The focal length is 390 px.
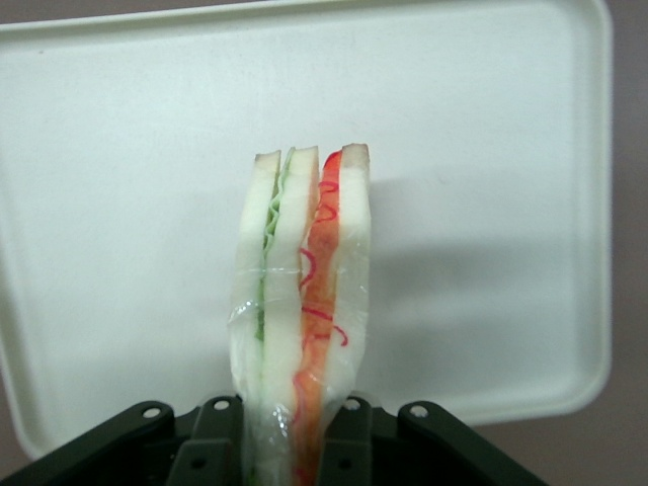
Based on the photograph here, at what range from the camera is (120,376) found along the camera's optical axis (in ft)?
0.84

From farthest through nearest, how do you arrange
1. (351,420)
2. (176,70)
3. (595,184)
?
(595,184) → (176,70) → (351,420)

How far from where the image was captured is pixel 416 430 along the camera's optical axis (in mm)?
104

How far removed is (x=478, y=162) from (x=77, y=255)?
0.845 ft

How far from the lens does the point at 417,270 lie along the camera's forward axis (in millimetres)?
255

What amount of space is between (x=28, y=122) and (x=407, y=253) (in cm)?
24.2

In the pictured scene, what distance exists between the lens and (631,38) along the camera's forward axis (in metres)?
0.24

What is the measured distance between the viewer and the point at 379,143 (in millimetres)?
242

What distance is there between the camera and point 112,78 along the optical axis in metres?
0.23

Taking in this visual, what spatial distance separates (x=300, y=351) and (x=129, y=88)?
0.20 metres

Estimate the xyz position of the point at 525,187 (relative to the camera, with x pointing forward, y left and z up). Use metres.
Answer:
(0.250, -0.127, 0.039)

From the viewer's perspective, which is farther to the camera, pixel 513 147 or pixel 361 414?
pixel 513 147

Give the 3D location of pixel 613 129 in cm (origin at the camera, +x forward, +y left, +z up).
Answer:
(24.7, -18.1, 7.6)

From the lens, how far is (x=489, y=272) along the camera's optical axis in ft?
0.84

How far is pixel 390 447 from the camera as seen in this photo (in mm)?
106

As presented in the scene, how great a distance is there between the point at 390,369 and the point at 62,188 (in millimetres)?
236

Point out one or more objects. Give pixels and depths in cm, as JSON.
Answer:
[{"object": "sandwich", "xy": [302, 305], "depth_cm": 12.8}]
